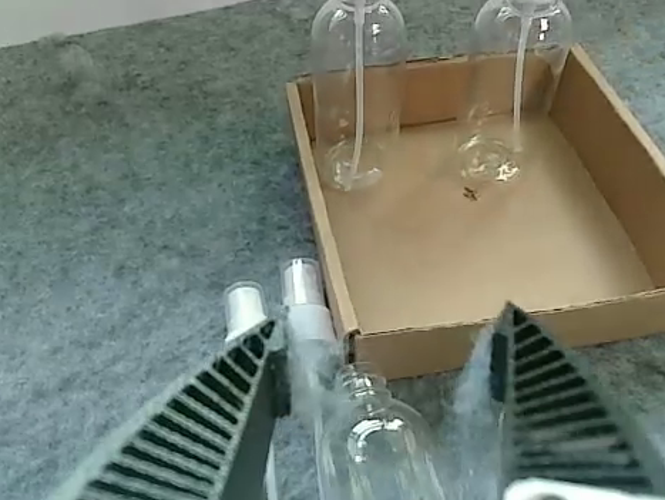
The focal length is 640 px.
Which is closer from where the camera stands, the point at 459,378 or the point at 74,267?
the point at 459,378

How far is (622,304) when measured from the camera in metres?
0.242

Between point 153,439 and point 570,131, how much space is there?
30.2 centimetres

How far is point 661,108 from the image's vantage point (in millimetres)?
363

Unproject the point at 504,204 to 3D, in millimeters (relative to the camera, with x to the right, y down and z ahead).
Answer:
(85, -23, 319)

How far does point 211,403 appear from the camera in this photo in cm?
10.7

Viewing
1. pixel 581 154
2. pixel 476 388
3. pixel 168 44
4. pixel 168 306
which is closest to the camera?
pixel 476 388

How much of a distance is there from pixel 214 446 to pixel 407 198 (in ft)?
0.778

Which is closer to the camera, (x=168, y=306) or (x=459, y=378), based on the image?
(x=459, y=378)

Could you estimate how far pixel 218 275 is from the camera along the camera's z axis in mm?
295

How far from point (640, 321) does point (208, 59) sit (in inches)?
11.17

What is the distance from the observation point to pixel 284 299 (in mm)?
273

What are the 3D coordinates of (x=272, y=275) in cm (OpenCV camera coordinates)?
(-2.7, 1.2, 29.5)

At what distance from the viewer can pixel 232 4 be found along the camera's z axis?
434mm

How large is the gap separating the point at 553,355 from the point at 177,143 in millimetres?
282

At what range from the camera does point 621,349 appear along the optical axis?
26.9 cm

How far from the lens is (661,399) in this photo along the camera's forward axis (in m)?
0.255

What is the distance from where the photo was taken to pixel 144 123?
362 millimetres

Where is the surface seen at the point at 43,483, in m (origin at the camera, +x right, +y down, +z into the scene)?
(-0.106, 0.086, 0.239)

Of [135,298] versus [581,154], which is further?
[581,154]

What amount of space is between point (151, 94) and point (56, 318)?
0.155 m

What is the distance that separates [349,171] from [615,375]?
0.150 metres

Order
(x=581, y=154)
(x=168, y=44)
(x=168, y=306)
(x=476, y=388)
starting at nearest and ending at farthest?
1. (x=476, y=388)
2. (x=168, y=306)
3. (x=581, y=154)
4. (x=168, y=44)
